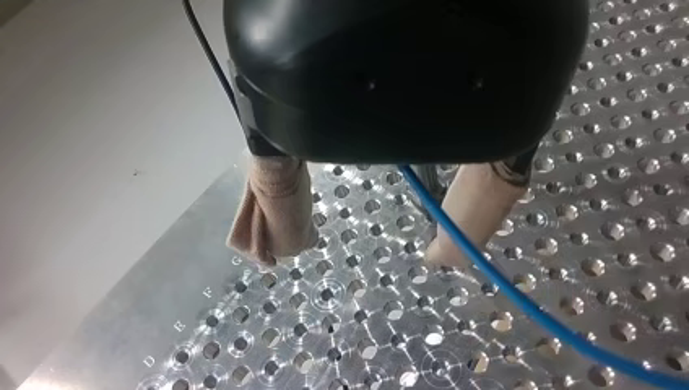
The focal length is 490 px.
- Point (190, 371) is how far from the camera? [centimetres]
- The depth is 22.2 cm.
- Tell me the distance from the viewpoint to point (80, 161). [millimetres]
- Close to 1360 mm.
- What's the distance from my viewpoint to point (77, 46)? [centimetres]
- Somewhere near 169.7 cm.
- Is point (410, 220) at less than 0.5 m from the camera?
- Yep
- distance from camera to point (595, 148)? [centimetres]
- The camera is 23.8 cm from point (595, 148).
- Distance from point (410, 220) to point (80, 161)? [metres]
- Close to 1.366 m.
